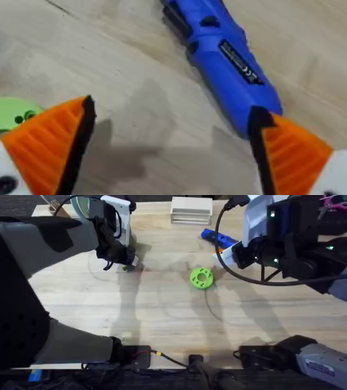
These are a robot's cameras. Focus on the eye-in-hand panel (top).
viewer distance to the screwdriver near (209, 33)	303 millimeters
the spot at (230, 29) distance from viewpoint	307 millimeters
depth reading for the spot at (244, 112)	299 millimeters
